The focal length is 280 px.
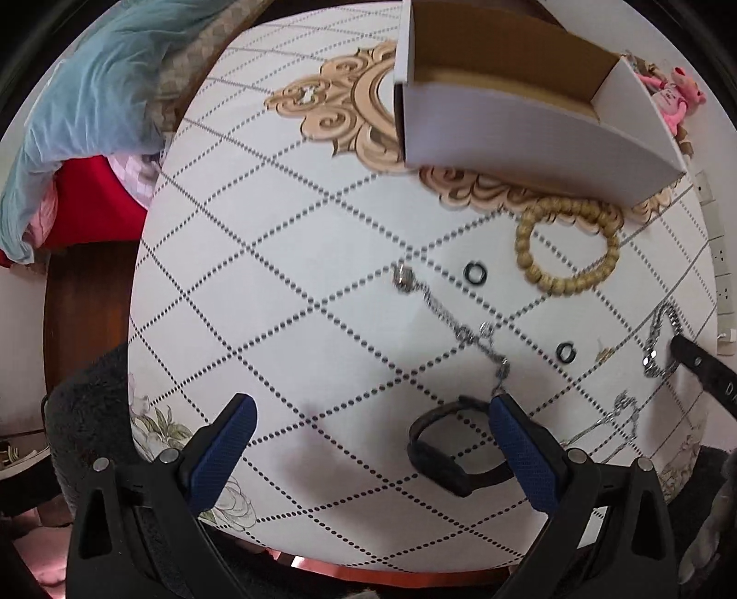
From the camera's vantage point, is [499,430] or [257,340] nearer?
[499,430]

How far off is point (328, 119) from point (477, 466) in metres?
0.253

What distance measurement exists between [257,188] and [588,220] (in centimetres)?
22.9

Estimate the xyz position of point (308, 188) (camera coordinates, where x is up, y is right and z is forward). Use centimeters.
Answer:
(8.0, -4.0, 16.7)

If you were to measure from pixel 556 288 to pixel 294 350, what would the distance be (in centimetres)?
15.7

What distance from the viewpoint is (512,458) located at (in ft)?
0.274

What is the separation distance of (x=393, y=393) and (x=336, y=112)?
0.645 feet

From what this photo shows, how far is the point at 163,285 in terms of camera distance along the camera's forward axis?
0.578 feet

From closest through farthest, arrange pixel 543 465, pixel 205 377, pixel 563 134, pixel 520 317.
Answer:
pixel 543 465, pixel 563 134, pixel 520 317, pixel 205 377

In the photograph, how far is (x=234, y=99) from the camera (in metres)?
0.187

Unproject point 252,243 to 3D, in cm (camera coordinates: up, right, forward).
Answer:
(4.5, -7.7, 16.8)

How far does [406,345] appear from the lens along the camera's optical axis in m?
0.151

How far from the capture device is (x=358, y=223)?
0.160m

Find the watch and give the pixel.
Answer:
[449,454]

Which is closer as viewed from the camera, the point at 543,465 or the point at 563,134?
the point at 543,465

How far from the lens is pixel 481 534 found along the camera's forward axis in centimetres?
13.5

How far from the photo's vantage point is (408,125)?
12.1 cm

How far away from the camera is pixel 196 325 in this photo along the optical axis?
0.169 meters
